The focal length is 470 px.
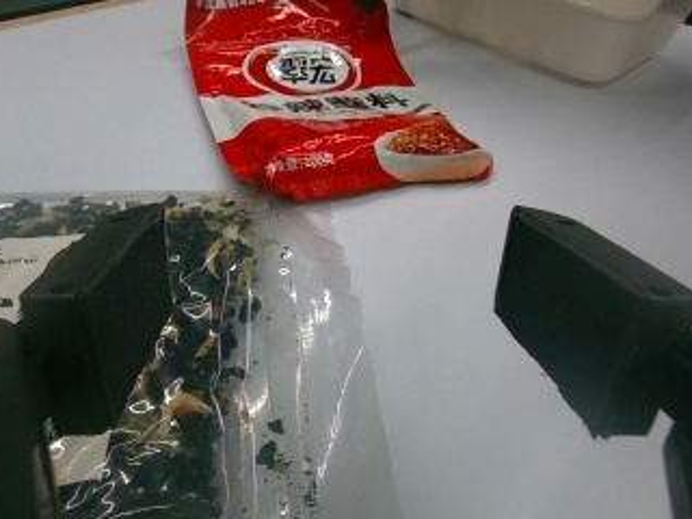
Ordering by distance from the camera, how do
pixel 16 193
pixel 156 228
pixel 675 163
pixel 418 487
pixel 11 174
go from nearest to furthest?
pixel 156 228, pixel 418 487, pixel 16 193, pixel 11 174, pixel 675 163

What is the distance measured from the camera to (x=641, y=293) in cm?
7.7

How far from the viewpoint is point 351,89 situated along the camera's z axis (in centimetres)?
32.8

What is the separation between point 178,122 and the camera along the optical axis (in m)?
0.281

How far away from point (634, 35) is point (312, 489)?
367 mm

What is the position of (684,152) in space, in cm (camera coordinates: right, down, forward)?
(21.9, -7.0, 32.4)

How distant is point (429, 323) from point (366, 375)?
0.039 meters

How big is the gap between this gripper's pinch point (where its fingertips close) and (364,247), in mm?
117

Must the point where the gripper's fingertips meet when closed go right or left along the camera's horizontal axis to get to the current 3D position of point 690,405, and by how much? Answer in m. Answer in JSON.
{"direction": "right", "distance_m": 0.055}

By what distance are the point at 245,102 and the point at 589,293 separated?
10.24 inches

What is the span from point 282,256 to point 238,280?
0.024 meters

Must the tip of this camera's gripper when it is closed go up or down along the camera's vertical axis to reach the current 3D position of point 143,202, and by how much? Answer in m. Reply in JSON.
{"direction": "up", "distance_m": 0.022}

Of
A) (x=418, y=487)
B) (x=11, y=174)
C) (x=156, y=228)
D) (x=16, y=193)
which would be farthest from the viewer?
(x=11, y=174)

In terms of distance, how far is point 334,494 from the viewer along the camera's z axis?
141 millimetres

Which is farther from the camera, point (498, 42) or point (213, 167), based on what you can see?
point (498, 42)

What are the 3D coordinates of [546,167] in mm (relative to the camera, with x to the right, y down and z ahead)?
(119, -55, 291)

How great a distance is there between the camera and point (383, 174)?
0.819 ft

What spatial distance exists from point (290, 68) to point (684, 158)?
0.869ft

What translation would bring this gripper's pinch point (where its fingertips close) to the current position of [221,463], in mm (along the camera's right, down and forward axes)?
(-31, 63, 23)

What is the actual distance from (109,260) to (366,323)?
12.8 cm

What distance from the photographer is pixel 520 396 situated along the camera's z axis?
0.179m

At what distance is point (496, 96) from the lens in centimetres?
35.2

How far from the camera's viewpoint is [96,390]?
7.3 cm

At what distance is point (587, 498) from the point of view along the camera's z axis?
0.156 m

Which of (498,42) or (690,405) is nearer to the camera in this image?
(690,405)

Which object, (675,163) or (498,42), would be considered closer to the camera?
(675,163)

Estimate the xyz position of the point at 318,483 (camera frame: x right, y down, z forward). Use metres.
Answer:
(-0.008, 0.065, 0.136)
